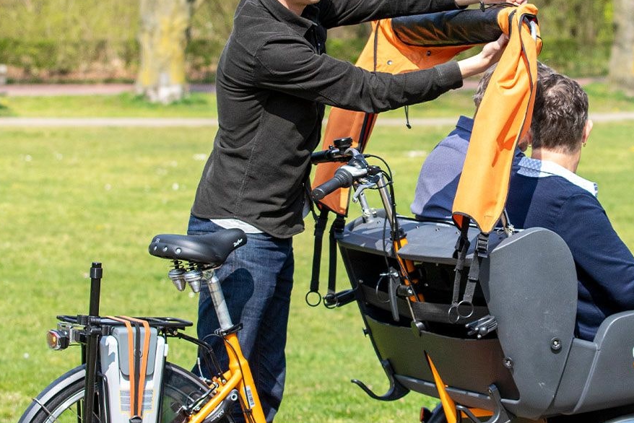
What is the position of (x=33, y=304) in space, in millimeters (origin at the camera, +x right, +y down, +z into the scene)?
(-1953, 639, 8249)

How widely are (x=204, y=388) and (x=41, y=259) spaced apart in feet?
21.0

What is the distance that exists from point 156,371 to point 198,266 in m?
0.34

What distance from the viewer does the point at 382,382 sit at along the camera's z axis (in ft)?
22.0

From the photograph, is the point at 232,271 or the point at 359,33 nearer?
the point at 232,271

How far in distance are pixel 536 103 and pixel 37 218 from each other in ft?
28.5

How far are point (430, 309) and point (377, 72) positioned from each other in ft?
2.49

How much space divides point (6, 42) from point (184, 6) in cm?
1111

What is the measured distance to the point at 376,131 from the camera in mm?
20361

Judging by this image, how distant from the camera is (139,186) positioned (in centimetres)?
1378

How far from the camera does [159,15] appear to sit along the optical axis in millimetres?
24986

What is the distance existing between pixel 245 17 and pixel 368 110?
1.66ft

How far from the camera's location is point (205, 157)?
53.2ft

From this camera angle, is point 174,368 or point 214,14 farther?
point 214,14

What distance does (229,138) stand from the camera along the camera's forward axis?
379 centimetres

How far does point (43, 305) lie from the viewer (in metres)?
8.21

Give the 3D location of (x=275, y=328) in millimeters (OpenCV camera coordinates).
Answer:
(-141, 398, 4048)

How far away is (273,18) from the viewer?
373cm

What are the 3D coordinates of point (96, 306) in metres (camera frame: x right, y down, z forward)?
(-0.64, 0.28, 3.48)

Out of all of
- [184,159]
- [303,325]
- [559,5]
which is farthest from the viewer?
[559,5]

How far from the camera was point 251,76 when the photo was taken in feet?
12.1

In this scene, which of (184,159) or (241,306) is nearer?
(241,306)

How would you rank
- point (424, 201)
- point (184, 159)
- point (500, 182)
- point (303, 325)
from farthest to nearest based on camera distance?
point (184, 159) → point (303, 325) → point (424, 201) → point (500, 182)
